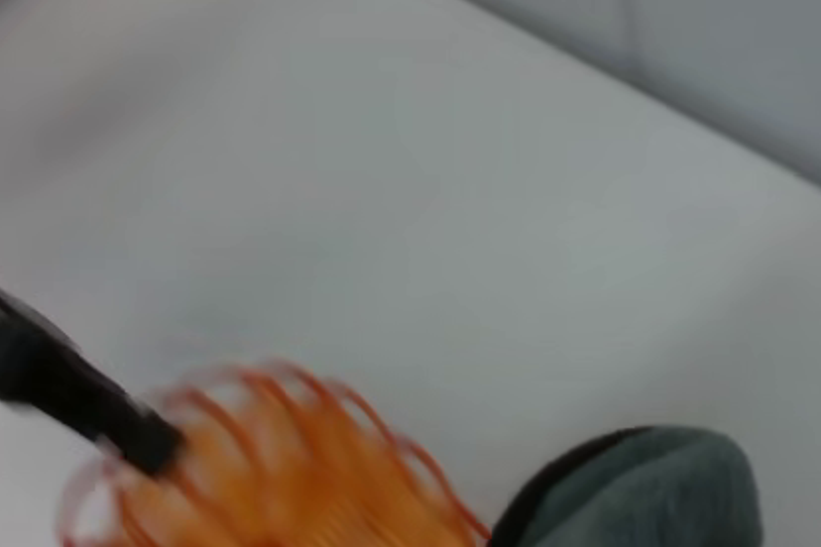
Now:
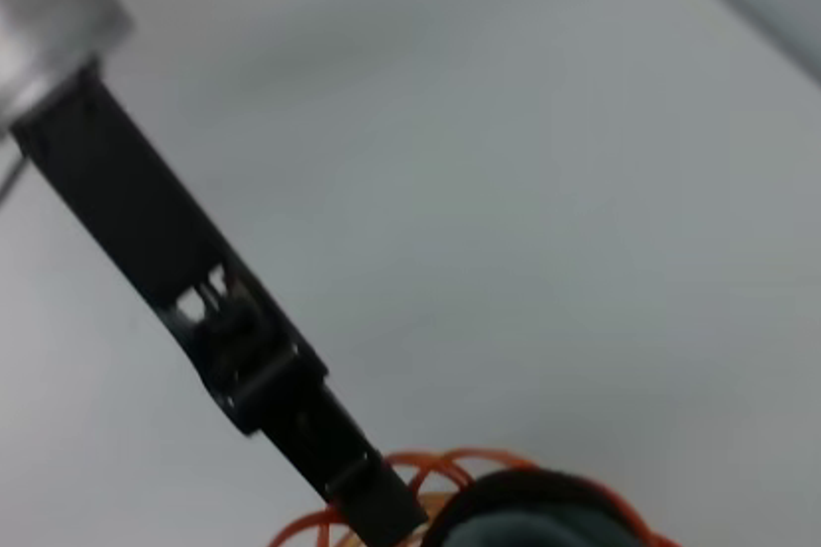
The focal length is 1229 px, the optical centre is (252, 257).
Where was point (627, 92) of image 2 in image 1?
[365, 71]
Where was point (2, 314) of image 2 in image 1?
out of view
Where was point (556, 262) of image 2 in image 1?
[338, 226]
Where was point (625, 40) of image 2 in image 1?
[355, 30]
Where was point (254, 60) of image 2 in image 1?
[60, 130]
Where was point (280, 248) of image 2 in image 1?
[115, 280]
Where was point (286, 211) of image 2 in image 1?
[113, 248]
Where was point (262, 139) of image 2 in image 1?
[81, 194]
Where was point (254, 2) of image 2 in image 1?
[49, 82]
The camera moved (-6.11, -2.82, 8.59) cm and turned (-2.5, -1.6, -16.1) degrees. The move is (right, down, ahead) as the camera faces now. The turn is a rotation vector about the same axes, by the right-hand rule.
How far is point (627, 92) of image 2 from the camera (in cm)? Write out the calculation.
In image 1: (365, 71)
Lens distortion: small
With the camera's turn undone = (365, 71) rotated by (2.5, 1.6, 16.1) degrees = (455, 60)
Shift in x = 455 - 627 = -172 px
Pixels from centre = 455 - 252 = 203 px
Depth = (focal length * move right - pixels from centre * move ahead) / shift = (1229 * (-6.11) - 203 * 8.59) / (-172) = (-7509.19 - 1743.77) / (-172) = -9252.96 / (-172) = 53.8 cm
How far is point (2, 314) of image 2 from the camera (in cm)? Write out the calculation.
In image 1: out of view, so can't triangulate
Depth by eye ≈ 52.3 cm
